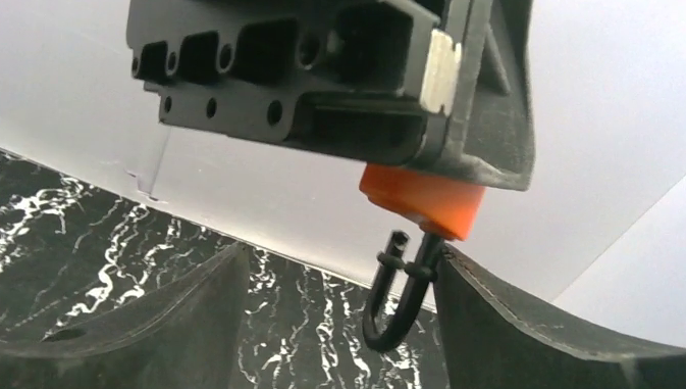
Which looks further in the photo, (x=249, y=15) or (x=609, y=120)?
(x=609, y=120)

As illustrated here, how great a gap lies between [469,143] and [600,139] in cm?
71.3

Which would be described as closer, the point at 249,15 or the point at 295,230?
the point at 249,15

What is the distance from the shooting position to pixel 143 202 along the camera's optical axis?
0.741 meters

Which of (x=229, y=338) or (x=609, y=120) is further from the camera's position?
(x=609, y=120)

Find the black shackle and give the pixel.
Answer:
(400, 297)

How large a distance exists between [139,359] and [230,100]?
0.045 m

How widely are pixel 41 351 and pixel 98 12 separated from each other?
684 millimetres

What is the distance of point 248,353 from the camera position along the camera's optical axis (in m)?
0.606

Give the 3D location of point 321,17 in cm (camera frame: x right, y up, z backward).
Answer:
(-0.3, 2.2, -5.5)

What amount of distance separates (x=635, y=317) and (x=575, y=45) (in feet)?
1.443

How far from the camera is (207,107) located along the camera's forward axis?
82 mm

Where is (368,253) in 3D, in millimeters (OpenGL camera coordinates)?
(47, -110, -821)

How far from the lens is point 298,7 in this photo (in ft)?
0.190

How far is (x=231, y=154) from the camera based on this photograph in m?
0.718

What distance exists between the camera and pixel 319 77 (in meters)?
0.060

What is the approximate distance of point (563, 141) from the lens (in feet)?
2.292

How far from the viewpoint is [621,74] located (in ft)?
2.103
